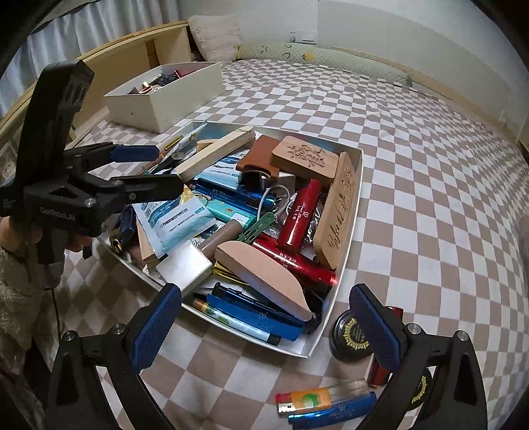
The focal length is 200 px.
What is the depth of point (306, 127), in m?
0.373
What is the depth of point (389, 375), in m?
0.124
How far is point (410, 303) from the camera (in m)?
0.167
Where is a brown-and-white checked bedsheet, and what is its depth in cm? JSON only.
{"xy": [423, 199], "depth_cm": 25.2}
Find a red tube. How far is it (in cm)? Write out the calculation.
Pixel: (293, 233)
Edges: (290, 210), (311, 219)
Apparent span = √((311 − 290)² + (219 − 210)²) = 23 px
Real span ≈ 2.2 cm
Distance from the camera = focal length × real span ÷ apparent span = 200 × 2.2 ÷ 23 = 19.1 cm
